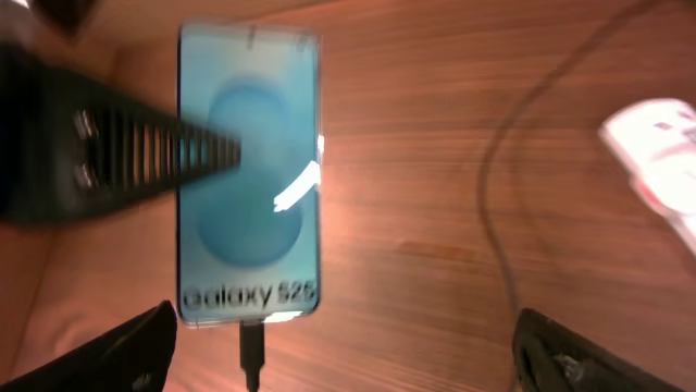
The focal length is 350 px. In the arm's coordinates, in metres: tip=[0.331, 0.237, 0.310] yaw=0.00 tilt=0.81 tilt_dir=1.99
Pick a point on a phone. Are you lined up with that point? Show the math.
Phone: pixel (247, 210)
Spot straight below the gripper: (462, 309)
Error right in the image ≈ -0.073 m
Error up in the image ≈ 0.050 m
Image right, in the arm's axes = (cos(yaw), sin(yaw)) = (cos(0.00), sin(0.00)) = (1.000, 0.000)
Image up, in the arm's axes = (-sin(yaw), cos(yaw)) = (0.000, 1.000)
Move = error right * image right + error up * image up = -0.073 * (1.000, 0.000) + 0.050 * (0.000, 1.000) = (-0.073, 0.050) m
New position = tip + move = (0.331, 0.237) + (-0.073, 0.050) = (0.258, 0.287) m
Distance to move = sqrt((-0.073)^2 + 0.050^2) = 0.088 m
Lined up (within 0.02 m)? 0.088 >= 0.02, so no
